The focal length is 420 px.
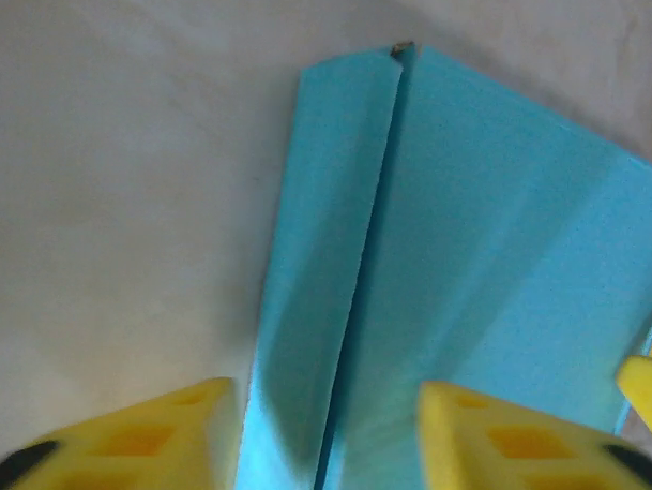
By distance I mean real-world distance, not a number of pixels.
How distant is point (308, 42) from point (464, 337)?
0.079m

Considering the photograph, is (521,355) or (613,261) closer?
(521,355)

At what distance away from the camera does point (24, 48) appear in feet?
0.207

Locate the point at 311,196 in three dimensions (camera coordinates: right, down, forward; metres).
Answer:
(-0.003, -0.009, 0.082)

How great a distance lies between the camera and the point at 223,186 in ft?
0.286

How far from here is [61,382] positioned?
7.8 centimetres

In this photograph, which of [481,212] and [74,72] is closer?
[74,72]

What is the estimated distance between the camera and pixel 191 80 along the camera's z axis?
7.8 cm

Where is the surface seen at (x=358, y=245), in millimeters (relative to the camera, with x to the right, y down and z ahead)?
(6, 0, 77)

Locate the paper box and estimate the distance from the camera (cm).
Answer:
(471, 254), 10.0 cm

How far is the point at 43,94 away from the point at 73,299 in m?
0.035

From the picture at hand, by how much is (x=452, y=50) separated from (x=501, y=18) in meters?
0.024

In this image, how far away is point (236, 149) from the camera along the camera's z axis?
8.7 centimetres

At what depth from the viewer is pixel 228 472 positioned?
0.088m

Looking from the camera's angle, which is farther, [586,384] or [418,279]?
[586,384]

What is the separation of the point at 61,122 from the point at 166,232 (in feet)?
0.084

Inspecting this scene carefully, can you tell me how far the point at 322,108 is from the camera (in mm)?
82

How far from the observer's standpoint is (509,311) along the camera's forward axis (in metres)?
0.118
